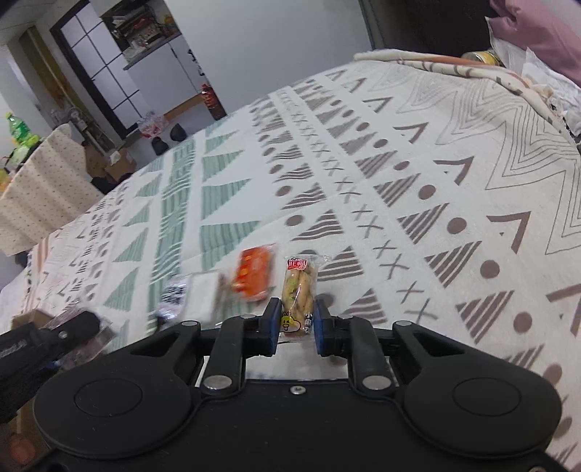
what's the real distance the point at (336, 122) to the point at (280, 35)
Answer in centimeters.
~118.9 cm

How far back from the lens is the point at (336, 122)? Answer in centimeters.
It's 34.2 cm away.

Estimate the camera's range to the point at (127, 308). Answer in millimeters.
It's about 274 mm away.

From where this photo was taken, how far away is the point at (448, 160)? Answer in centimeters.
Estimated at 23.3 cm.

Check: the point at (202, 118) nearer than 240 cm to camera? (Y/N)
Y.

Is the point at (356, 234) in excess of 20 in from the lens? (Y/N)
N.

